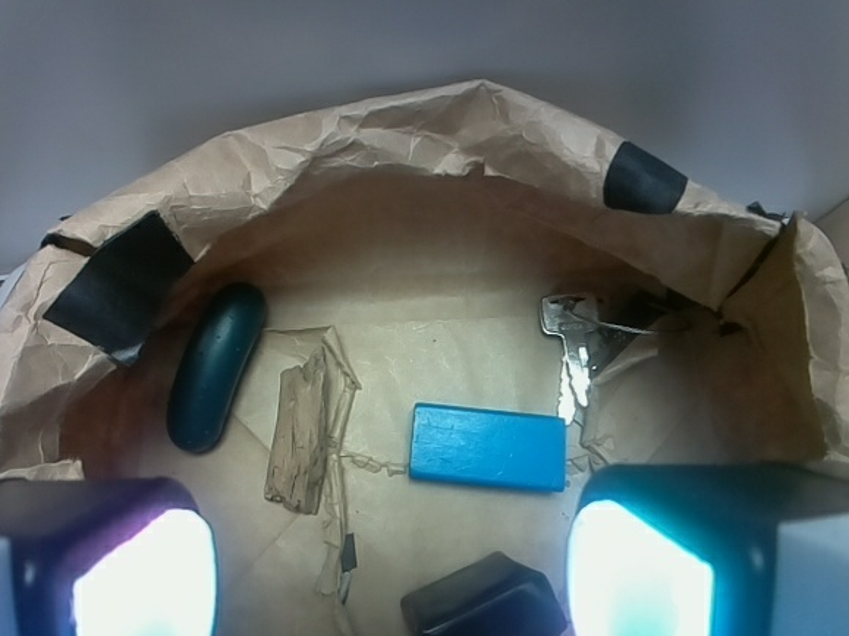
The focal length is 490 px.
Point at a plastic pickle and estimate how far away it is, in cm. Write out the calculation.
Pixel: (216, 367)
Edge pixels: (181, 449), (246, 284)
Size in pixels = sqrt((246 - 181)**2 + (449 - 284)**2) = 177 px
Real size ~ 7.5 cm
Distance from the camera = focal length * real size / size in pixels = 490 * 7.5 / 177 = 20.8 cm
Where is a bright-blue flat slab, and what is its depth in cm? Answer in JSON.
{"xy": [487, 446], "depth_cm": 19.4}
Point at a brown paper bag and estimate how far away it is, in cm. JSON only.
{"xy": [415, 144], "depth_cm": 14.7}
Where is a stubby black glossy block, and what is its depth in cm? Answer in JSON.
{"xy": [481, 614], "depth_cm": 15.6}
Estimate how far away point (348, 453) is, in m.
0.206
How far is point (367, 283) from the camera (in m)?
0.222
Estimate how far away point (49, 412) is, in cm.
12.2
